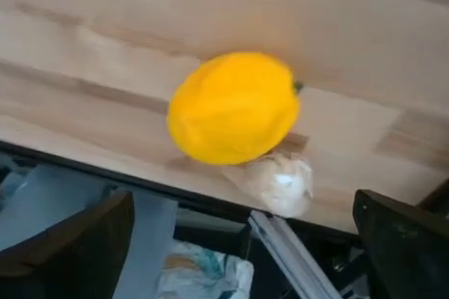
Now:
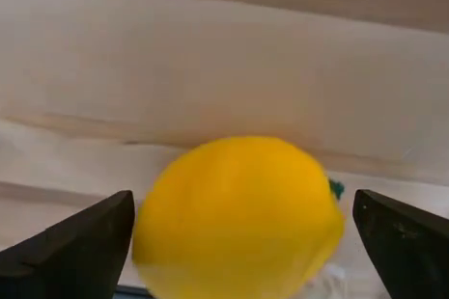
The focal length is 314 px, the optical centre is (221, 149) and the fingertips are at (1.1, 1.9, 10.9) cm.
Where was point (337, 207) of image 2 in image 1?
[295, 97]
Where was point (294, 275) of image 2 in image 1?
[261, 137]
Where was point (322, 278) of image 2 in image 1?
[291, 164]
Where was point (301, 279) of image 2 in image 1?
[266, 142]
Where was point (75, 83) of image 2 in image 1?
[144, 7]
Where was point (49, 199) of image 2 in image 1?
[117, 98]
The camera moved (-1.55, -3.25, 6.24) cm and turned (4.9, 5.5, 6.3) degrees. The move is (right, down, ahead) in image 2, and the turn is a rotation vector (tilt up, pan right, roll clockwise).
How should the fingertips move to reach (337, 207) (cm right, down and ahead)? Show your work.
In image 1: (295, 97)
Lens distortion: small
With the camera's turn undone = (295, 97) rotated by (-4.9, -5.5, -6.3) degrees = (259, 119)
Disparity in y = 119 - 207 = -88 px
Pixels from centre = 119 - 149 = -30 px
Depth = (focal length * move down - pixels from centre * move ahead) / disparity = (314 * (-3.25) - (-30) * 6.24) / (-88) = (-1020.5 - (-187.2)) / (-88) = -833.3 / (-88) = 9.5 cm
Right of the camera = (x - centre x) * depth / focal length = (337 - 221) * 9.5 / 314 = 3.5 cm
Down from the camera = (y - centre y) * depth / focal length = (207 - 149) * 9.5 / 314 = 1.8 cm
Offset = (right, down, depth) - fingertips = (3.5, 1.8, 9.5) - (1.1, 1.9, 10.9) = (2.4, -0.1, -1.4) cm
Between the fingers? maybe
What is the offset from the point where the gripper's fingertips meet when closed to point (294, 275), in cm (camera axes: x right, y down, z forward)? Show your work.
In image 1: (261, 137)
Lens distortion: small
With the camera's turn undone = (261, 137) rotated by (-4.9, -5.5, -6.3) degrees = (231, 161)
Disparity in y = 161 - 275 = -114 px
Pixels from centre = 161 - 149 = 12 px
Depth = (focal length * move down - pixels from centre * move ahead) / disparity = (314 * (-3.25) - 12 * 6.24) / (-114) = (-1020.5 - 74.88) / (-114) = -1095.38 / (-114) = 9.6 cm
Right of the camera = (x - centre x) * depth / focal length = (294 - 221) * 9.6 / 314 = 2.2 cm
Down from the camera = (y - centre y) * depth / focal length = (275 - 149) * 9.6 / 314 = 3.9 cm
Offset = (right, down, depth) - fingertips = (2.2, 3.9, 9.6) - (1.1, 1.9, 10.9) = (1.1, 2.0, -1.3) cm
Between the fingers? maybe
